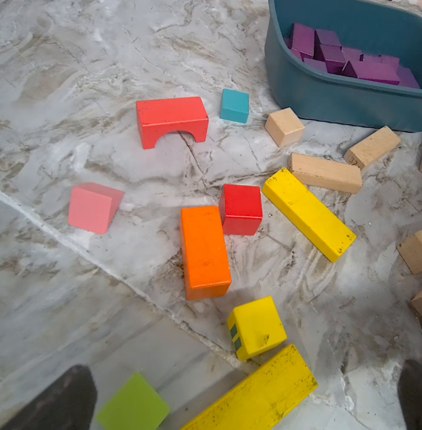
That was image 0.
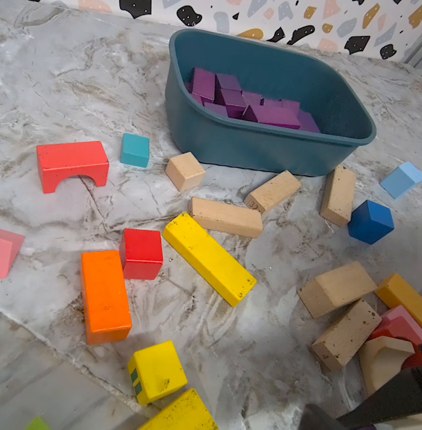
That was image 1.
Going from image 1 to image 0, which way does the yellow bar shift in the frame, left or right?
right
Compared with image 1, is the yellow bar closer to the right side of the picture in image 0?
yes
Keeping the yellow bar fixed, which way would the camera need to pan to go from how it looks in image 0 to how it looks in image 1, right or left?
right
